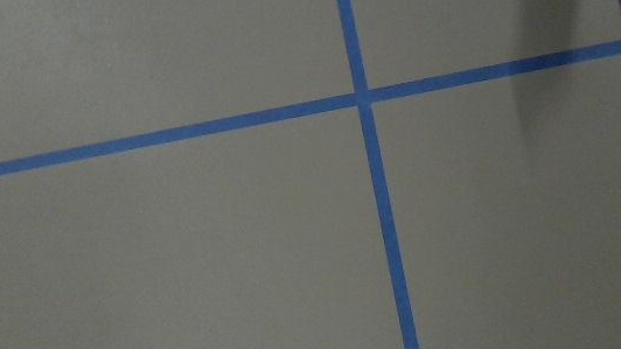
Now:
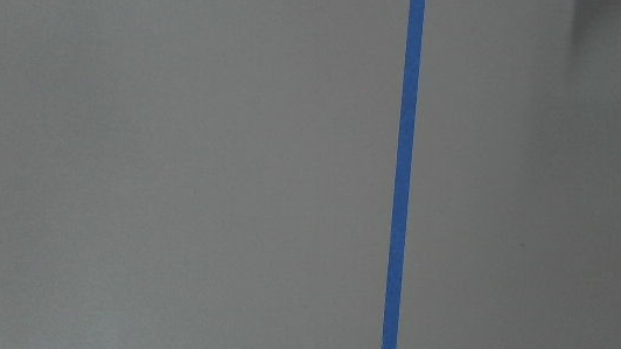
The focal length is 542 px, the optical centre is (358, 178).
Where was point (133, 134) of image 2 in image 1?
[156, 321]
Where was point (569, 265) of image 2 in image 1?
[580, 340]
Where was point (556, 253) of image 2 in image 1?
[564, 332]
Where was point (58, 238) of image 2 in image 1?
out of view
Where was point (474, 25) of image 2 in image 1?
[426, 141]
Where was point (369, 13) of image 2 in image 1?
[330, 158]
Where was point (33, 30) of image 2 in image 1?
[55, 254]
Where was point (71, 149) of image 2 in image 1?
[108, 347]
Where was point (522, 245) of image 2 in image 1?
[529, 332]
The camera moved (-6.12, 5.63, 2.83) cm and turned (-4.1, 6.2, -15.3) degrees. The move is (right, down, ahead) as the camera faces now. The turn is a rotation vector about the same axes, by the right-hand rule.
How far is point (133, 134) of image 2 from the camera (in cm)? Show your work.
In image 1: (156, 321)
Lens distortion: small
With the camera's turn undone = (156, 321) rotated by (4.1, -6.2, 15.3) degrees = (63, 219)
Disparity in y = 219 - 134 = 85 px
Pixels from centre = 219 - 178 = 41 px
Depth = (focal length * move down - pixels from centre * move ahead) / disparity = (542 * 5.63 - 41 * 2.83) / 85 = (3051.46 - 116.03) / 85 = 2935.43 / 85 = 34.5 cm
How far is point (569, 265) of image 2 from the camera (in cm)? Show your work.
In image 1: (580, 340)
Lens distortion: small
With the camera's turn undone = (580, 340) rotated by (4.1, -6.2, 15.3) degrees = (469, 337)
Disparity in x = 469 - 569 = -100 px
Pixels from centre = 469 - 358 = 111 px
Depth = (focal length * move right - pixels from centre * move ahead) / disparity = (542 * (-6.12) - 111 * 2.83) / (-100) = (-3317.04 - 314.13) / (-100) = -3631.17 / (-100) = 36.3 cm
